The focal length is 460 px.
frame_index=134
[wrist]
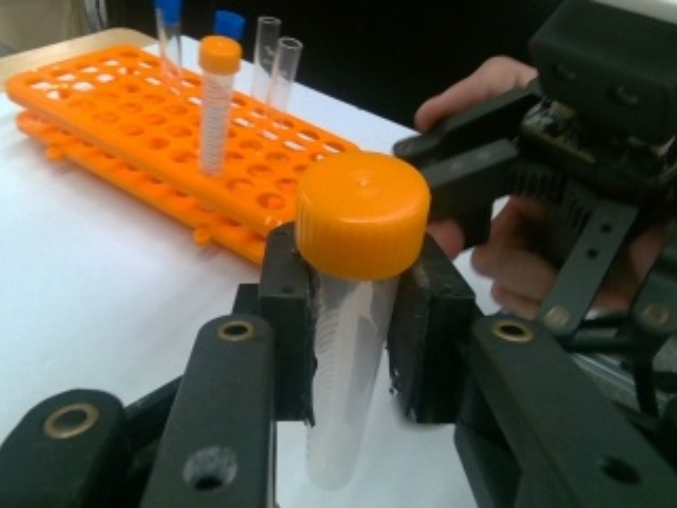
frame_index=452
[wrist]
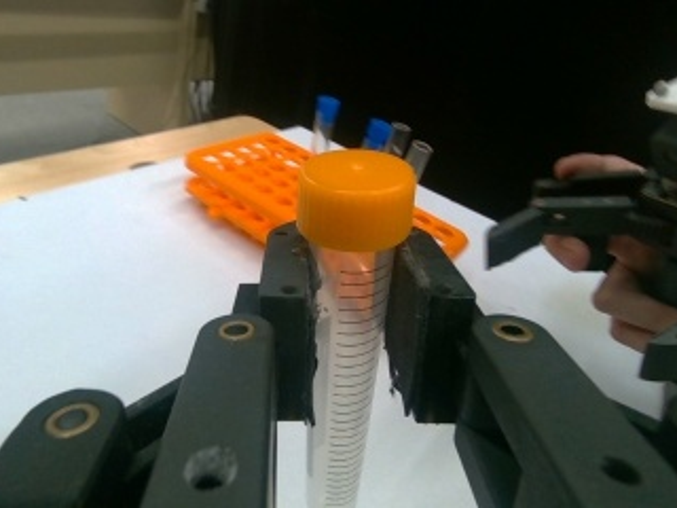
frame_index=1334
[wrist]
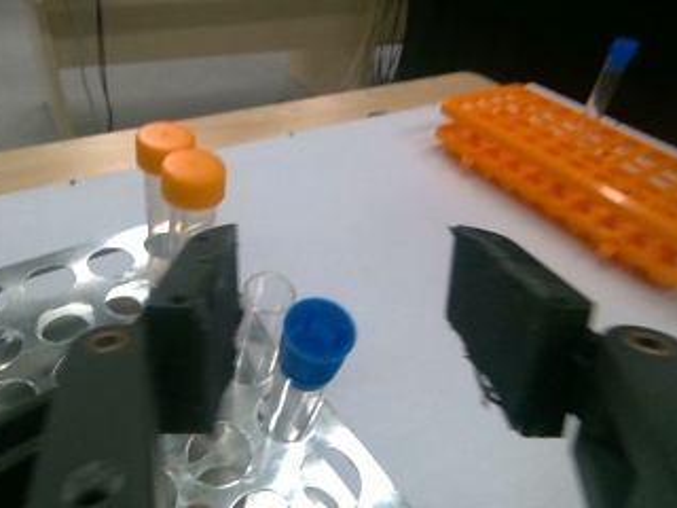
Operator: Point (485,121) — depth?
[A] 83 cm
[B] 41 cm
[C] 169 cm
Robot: [B] 41 cm
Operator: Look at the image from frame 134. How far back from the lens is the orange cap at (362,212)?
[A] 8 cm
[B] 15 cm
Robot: [A] 8 cm
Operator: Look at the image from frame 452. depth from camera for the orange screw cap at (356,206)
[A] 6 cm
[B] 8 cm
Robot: [B] 8 cm
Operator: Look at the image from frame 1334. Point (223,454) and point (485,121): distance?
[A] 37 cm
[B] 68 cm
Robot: [A] 37 cm
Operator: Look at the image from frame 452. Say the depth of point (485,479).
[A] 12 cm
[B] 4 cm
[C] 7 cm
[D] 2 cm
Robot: [C] 7 cm
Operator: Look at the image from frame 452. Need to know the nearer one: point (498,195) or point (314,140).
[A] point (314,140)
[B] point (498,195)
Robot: [A] point (314,140)
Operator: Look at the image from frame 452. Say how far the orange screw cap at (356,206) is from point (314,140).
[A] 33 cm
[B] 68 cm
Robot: [A] 33 cm
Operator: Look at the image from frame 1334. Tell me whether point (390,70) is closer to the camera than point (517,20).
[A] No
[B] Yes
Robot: [A] No
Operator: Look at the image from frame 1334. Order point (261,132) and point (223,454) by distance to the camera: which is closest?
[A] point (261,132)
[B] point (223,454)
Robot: [B] point (223,454)
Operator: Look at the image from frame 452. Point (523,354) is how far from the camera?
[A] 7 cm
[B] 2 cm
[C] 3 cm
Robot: [A] 7 cm
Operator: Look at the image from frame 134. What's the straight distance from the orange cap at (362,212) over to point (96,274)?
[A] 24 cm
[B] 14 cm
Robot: [A] 24 cm
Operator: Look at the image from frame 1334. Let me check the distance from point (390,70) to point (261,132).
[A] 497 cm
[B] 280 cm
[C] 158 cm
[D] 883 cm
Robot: [C] 158 cm
